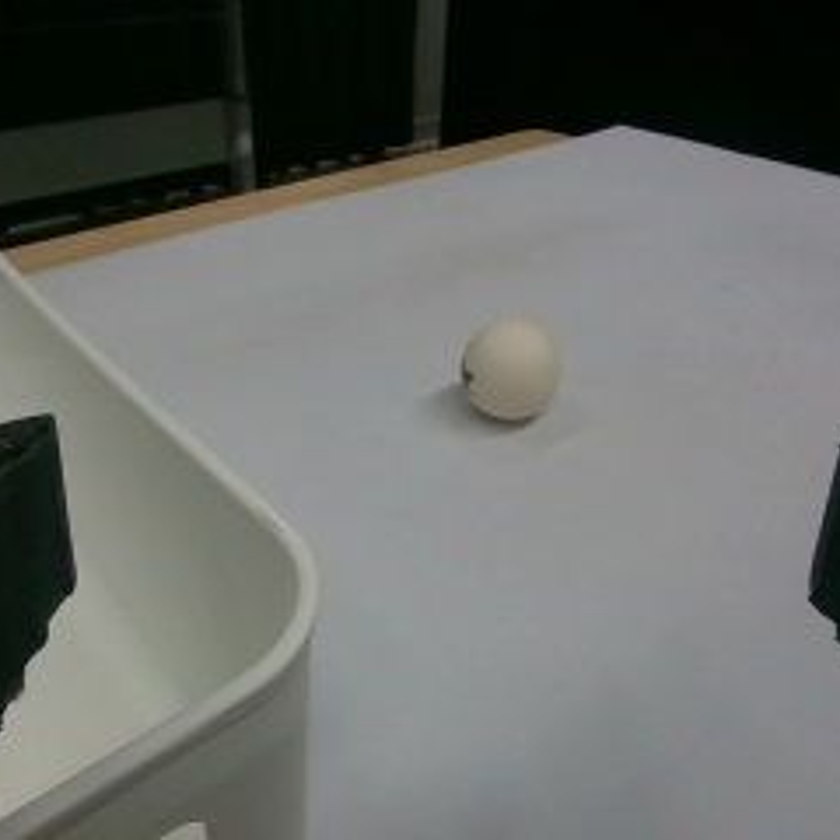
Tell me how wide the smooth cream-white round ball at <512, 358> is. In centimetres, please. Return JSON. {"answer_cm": 3.7}
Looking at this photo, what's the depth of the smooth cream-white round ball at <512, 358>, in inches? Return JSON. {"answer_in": 11.5}
